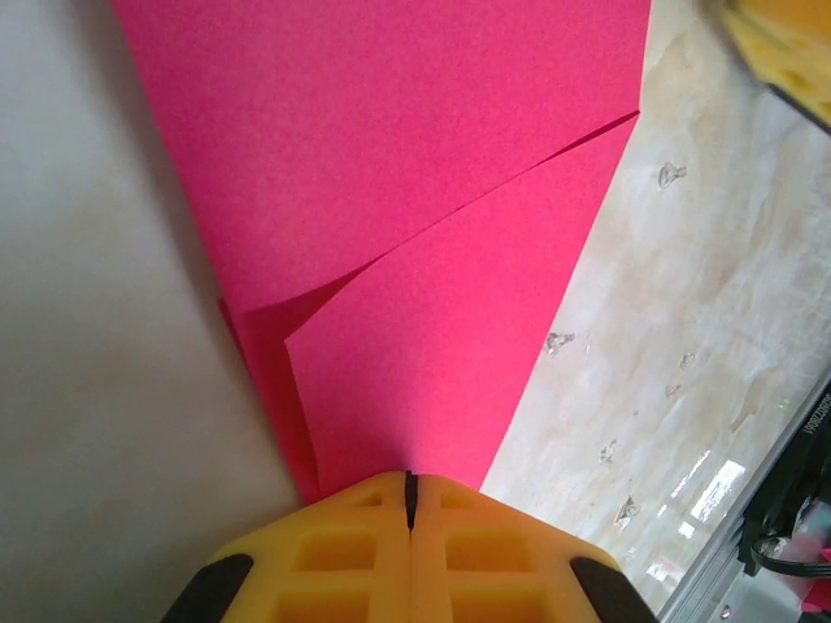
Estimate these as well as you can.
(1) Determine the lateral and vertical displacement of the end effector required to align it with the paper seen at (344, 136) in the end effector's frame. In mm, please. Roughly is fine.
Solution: 9 to the left and 64 up
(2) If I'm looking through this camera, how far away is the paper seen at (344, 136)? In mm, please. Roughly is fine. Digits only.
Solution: 64
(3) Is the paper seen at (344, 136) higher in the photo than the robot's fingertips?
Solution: yes
